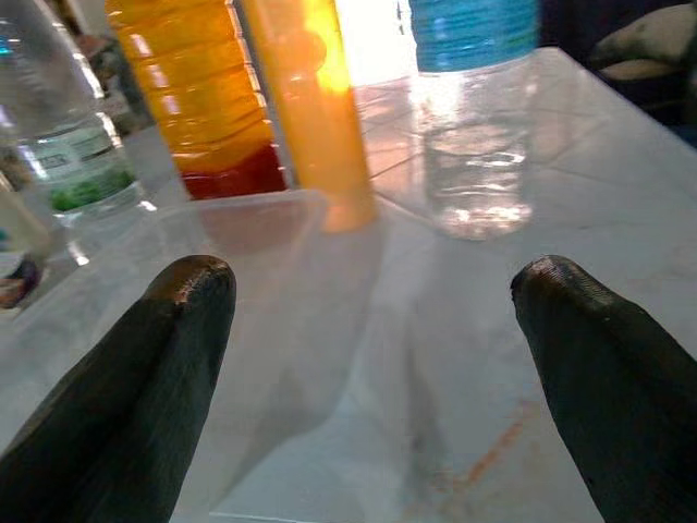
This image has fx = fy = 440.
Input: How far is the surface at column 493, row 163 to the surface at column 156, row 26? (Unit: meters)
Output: 0.182 meters
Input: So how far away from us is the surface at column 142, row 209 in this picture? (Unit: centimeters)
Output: 29.8 centimeters
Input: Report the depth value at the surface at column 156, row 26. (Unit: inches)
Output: 8.6 inches
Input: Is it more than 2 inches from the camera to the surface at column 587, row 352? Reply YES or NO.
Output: YES
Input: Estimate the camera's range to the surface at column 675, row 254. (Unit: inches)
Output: 7.3 inches
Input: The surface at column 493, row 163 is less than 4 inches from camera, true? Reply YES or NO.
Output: NO
